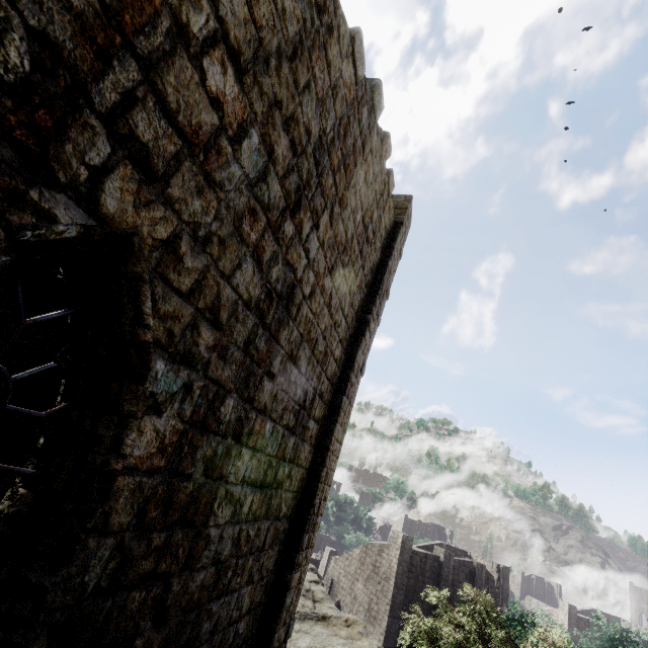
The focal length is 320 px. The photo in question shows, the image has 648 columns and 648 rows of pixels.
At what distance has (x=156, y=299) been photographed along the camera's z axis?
2594mm

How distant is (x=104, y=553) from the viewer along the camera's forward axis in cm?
258

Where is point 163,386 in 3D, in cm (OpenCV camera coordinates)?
(-141, 55, 285)

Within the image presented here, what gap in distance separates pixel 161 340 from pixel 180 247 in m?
0.80

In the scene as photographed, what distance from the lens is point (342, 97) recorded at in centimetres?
502

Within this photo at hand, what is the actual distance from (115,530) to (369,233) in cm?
718

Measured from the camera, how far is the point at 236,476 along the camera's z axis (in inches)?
168

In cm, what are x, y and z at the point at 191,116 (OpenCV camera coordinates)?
(-103, -162, 253)

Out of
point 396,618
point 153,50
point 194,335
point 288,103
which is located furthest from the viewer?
point 396,618

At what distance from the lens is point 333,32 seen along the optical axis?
4316mm

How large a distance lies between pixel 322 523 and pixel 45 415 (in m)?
76.2

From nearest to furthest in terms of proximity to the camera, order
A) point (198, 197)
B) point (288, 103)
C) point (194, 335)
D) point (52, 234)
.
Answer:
point (52, 234) < point (198, 197) < point (194, 335) < point (288, 103)

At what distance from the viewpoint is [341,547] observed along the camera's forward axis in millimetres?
77438

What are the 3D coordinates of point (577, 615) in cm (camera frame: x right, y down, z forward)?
(3293, 3779, 4206)

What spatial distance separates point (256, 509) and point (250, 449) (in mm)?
1272

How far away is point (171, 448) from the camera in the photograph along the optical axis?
10.1 feet

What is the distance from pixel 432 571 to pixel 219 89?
3789 cm

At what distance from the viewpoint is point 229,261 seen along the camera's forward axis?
334cm

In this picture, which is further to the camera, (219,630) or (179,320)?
(219,630)

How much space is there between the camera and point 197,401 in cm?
330

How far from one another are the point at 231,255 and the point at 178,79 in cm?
147

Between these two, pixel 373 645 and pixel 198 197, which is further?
pixel 373 645

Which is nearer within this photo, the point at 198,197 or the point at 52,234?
the point at 52,234
